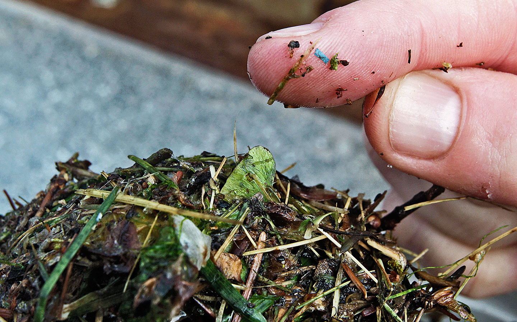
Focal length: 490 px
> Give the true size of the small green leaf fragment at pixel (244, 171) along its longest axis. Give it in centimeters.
1.2 cm
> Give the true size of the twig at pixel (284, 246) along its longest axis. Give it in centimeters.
1.5 cm
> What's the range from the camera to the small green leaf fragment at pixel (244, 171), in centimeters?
9.1 cm
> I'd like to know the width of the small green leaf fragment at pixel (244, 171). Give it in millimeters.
7 mm
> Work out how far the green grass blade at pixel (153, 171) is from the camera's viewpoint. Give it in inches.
3.6 in
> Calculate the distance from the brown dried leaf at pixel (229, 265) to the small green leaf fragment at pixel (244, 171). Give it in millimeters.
19 mm
